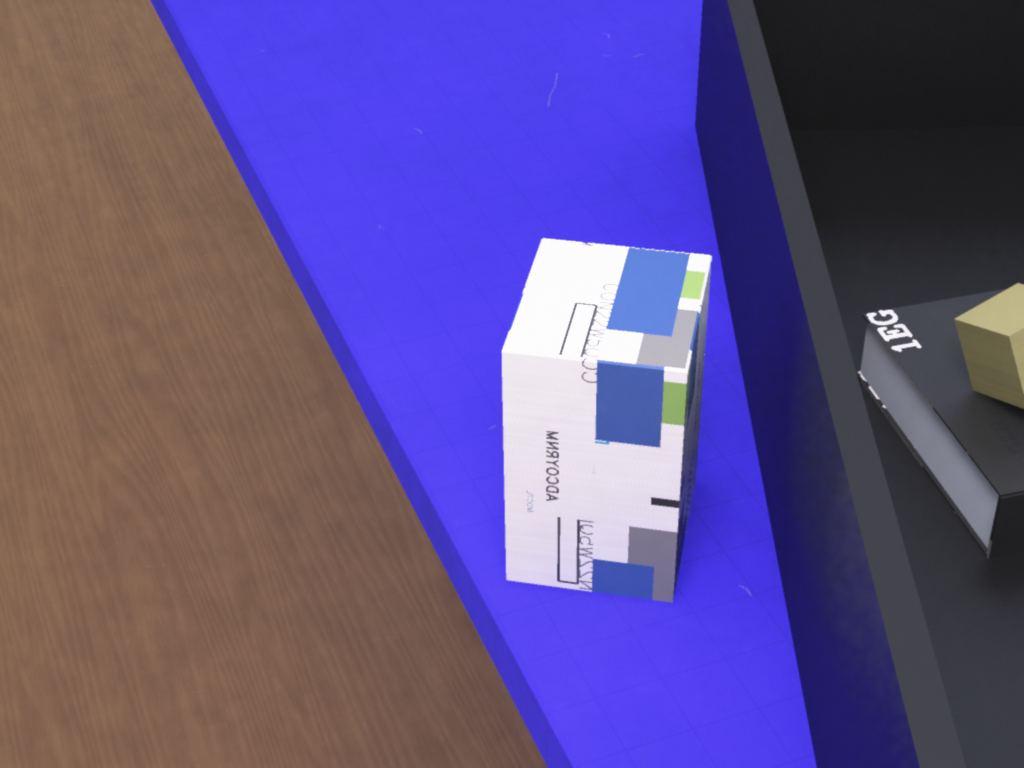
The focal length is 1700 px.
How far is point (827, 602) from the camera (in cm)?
56.3
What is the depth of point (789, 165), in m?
0.68
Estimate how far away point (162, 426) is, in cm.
210.0
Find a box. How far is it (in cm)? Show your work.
Position in the image: (603, 417)
Edges: (586, 590), (611, 245)
Span in the image = √((611 - 586)² + (590 - 245)²) = 346 px
Physical span ≈ 13.3 cm
Depth = focal length × physical span / span in the image = 1700 × 13.3 / 346 = 65.3 cm
